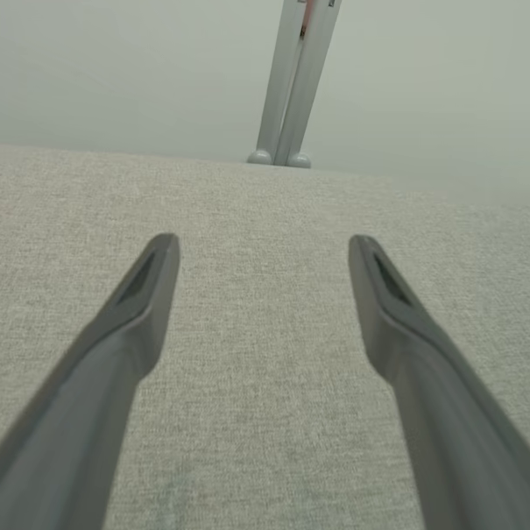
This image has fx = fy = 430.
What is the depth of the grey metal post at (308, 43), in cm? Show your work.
Real size ≈ 7.8 cm
Edges: (276, 37), (329, 48)
Size in the image = sqrt((329 - 276)^2 + (48 - 37)^2) = 54 px
Distance = focal length * real size / size in the image = 430 * 7.8 / 54 = 62.1 cm
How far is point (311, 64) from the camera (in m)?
0.631
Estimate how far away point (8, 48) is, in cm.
56.0
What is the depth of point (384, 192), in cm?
37.9
